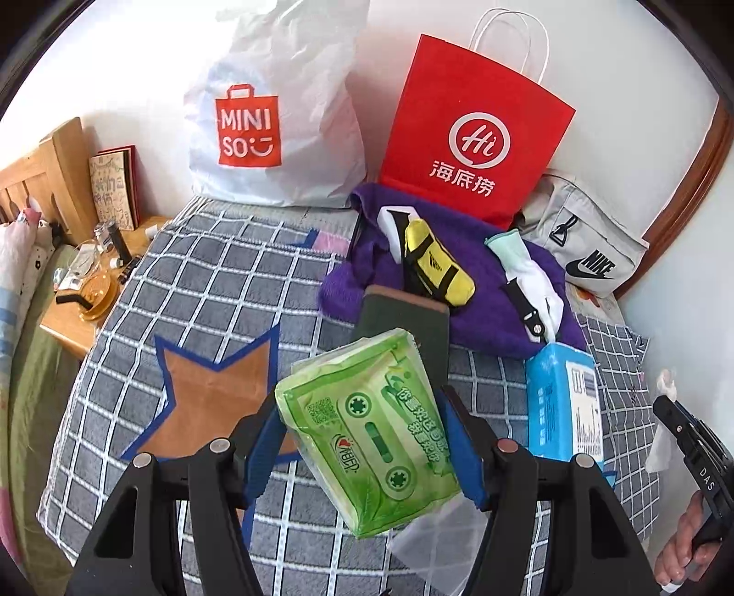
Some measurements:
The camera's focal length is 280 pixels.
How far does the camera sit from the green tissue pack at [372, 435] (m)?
The green tissue pack at [372, 435] sits about 0.093 m away.
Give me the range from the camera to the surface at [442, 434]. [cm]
Maybe 9.5 cm.
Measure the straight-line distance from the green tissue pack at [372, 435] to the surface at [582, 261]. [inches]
19.9 in or so.
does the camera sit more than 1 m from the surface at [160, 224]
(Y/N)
N
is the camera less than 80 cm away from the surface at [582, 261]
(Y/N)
Y
